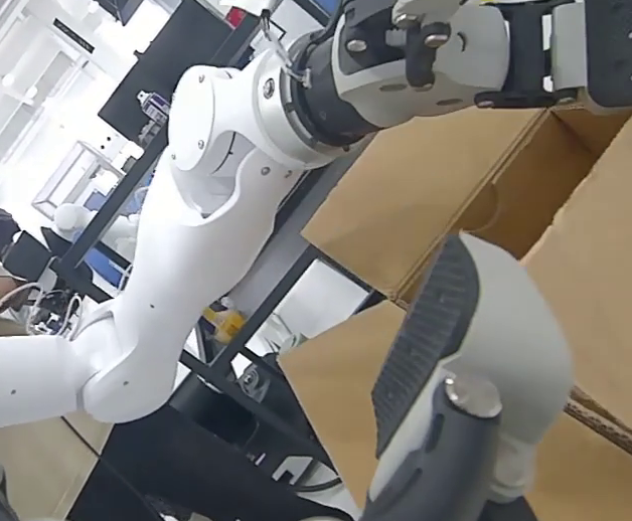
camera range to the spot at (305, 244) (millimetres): 910
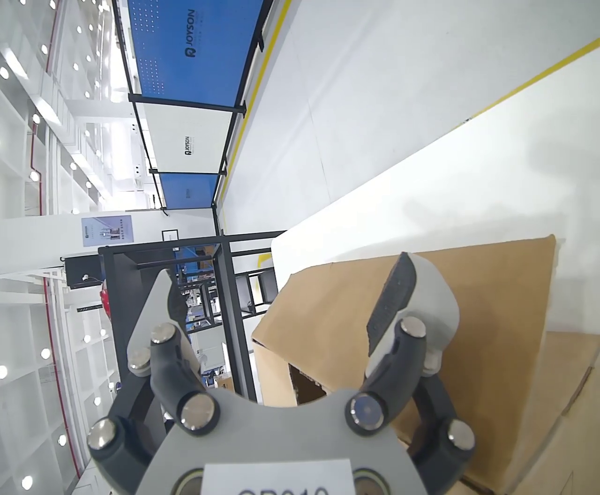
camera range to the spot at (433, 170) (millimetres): 209
